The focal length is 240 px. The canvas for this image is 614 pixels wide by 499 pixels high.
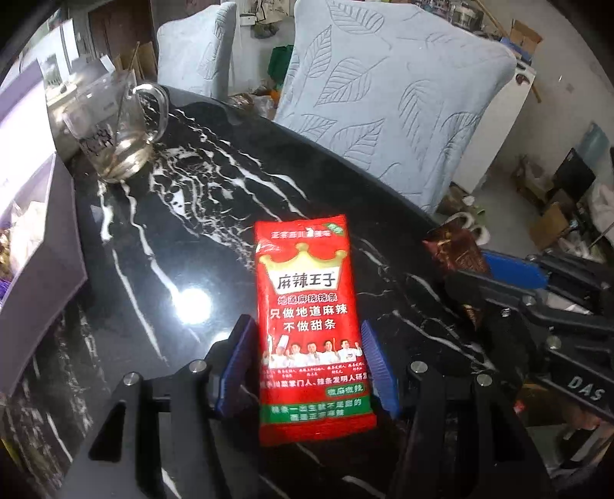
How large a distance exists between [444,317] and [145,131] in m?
0.31

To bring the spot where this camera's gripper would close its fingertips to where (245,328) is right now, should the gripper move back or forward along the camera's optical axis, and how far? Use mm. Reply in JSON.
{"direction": "back", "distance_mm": 26}

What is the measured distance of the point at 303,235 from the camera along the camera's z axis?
5.64 inches

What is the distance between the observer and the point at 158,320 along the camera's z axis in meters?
0.12

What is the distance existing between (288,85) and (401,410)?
0.56 metres

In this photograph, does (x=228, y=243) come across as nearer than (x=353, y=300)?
No

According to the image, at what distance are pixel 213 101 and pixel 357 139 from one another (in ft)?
0.85

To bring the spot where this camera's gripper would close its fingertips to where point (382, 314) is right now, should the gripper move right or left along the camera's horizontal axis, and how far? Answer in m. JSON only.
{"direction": "right", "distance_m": 0.045}

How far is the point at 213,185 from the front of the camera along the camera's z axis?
17.9 centimetres

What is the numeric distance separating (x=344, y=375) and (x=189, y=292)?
0.333ft

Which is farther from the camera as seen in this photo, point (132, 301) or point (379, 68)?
point (379, 68)

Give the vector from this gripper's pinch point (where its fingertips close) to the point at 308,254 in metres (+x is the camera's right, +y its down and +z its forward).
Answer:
(0.002, -0.038, 0.006)

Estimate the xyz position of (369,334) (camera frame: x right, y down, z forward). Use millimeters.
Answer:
(31, 35, 106)

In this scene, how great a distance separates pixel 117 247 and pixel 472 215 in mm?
1519

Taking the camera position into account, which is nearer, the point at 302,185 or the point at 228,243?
the point at 228,243

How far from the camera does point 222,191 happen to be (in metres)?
0.18

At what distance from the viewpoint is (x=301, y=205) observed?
17.0 centimetres

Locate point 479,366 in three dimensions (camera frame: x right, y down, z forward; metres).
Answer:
(0.114, 0.070, 0.112)

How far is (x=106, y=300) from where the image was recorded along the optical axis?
12.4cm

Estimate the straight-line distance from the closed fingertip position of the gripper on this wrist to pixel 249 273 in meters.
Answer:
0.04

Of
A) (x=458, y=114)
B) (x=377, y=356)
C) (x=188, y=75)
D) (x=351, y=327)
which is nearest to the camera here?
(x=377, y=356)

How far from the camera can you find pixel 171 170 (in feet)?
0.63

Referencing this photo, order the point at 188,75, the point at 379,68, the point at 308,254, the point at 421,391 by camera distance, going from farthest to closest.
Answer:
the point at 188,75 > the point at 379,68 > the point at 308,254 > the point at 421,391

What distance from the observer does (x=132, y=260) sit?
0.14 m

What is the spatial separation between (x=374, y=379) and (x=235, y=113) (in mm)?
314

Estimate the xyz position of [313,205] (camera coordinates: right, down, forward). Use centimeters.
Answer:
(0.6, -4.0, 17.0)

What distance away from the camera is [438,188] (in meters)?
0.35
